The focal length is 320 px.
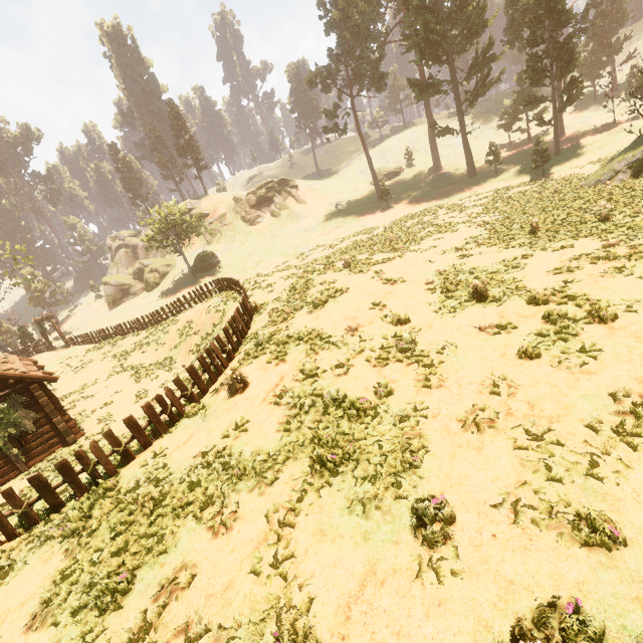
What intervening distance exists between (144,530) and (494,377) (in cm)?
849

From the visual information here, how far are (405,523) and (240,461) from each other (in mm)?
4153

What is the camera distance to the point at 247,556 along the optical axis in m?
5.75

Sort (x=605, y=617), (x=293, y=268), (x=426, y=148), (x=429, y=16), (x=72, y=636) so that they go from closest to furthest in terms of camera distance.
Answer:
(x=605, y=617), (x=72, y=636), (x=293, y=268), (x=429, y=16), (x=426, y=148)

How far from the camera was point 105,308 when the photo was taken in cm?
5750

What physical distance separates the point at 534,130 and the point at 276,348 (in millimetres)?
63710

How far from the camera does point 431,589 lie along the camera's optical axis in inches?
173

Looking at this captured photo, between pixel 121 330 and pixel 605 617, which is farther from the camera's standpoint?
pixel 121 330

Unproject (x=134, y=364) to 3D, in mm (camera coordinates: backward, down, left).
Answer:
(-25594, 3399, 14916)

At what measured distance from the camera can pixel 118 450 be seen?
9398 millimetres

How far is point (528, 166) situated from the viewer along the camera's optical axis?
35344 mm

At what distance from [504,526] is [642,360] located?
4726 mm

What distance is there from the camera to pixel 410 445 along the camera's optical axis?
6.59m

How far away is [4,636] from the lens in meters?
5.77

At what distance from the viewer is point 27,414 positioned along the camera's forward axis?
1470 centimetres

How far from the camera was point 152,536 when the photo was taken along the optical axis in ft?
21.9

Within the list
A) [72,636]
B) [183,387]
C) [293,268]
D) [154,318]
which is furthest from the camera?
[154,318]

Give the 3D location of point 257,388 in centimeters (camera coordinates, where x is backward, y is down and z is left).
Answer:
(-1028, 214, 204)

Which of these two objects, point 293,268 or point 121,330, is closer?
point 293,268

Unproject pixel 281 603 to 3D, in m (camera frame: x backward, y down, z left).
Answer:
(-4.85, 4.25, 0.60)

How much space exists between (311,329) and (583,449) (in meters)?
8.34

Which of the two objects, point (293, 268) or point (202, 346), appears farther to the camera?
point (293, 268)

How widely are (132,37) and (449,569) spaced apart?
10244cm
